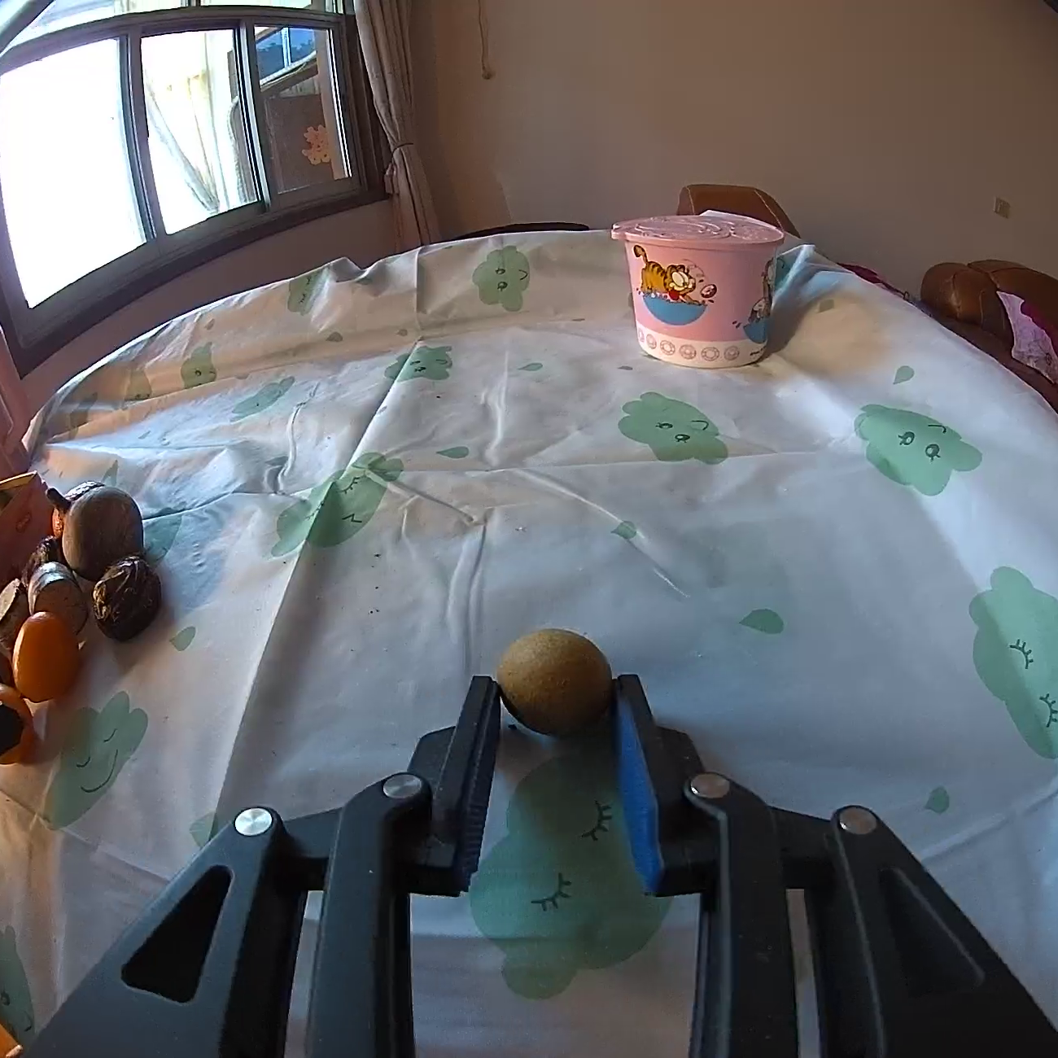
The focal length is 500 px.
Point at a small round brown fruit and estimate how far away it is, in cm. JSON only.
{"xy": [554, 681], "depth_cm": 10.9}
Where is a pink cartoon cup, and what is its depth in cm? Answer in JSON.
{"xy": [699, 273], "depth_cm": 22.8}
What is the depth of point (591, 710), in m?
0.110
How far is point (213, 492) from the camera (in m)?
0.216
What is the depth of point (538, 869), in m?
0.097
